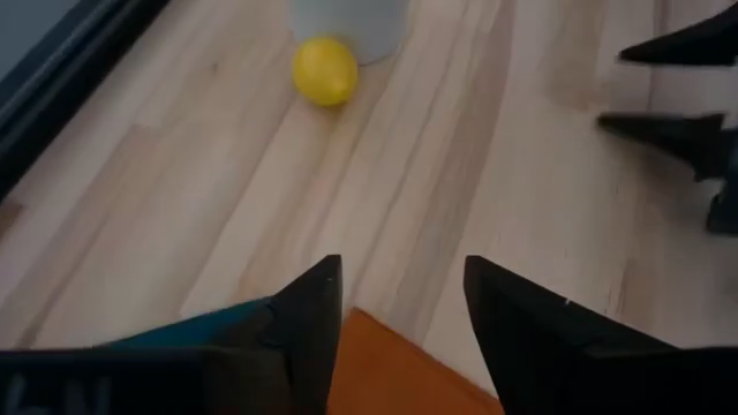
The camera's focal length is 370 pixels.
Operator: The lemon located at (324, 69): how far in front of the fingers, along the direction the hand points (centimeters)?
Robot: 16.8 centimeters
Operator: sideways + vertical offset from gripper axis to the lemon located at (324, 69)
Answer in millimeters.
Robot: 42 millimeters to the left, 59 millimeters up
